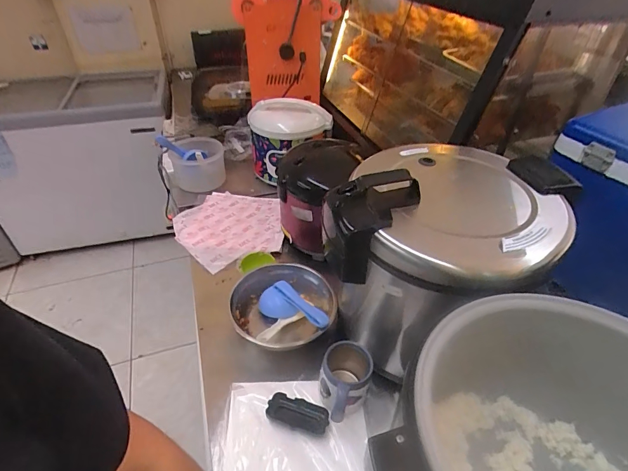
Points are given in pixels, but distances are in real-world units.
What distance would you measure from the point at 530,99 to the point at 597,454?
78.0cm

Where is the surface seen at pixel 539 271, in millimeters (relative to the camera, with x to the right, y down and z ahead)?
(325, 53, 543)

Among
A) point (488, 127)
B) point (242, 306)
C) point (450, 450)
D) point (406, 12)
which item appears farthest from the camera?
point (406, 12)

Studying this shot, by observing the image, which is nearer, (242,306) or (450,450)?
(450,450)

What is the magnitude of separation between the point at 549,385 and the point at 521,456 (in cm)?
11.1

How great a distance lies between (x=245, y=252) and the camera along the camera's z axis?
106.7 cm

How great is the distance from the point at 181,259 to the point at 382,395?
6.032 feet

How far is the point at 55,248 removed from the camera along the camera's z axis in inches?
95.56

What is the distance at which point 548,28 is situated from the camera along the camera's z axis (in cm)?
84.0

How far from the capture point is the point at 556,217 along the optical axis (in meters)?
0.608

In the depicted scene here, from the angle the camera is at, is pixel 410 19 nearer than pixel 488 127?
No

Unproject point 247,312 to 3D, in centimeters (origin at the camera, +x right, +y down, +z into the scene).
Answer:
(-15.2, 17.6, 85.9)

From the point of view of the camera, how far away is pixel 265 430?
66.5 centimetres

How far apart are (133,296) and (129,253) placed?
439 mm

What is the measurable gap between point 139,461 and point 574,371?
1.853ft

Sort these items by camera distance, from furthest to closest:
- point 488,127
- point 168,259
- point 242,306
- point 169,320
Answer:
point 168,259
point 169,320
point 488,127
point 242,306

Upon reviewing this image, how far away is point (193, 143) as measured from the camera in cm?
142.3

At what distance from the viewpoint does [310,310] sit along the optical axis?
2.702 ft

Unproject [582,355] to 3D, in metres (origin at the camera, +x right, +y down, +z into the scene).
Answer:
(0.369, 0.165, 0.519)

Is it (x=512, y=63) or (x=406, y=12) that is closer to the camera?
(x=512, y=63)

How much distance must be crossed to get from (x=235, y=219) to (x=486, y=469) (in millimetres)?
899

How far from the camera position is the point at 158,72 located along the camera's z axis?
2.400 m

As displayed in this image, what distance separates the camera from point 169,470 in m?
0.375
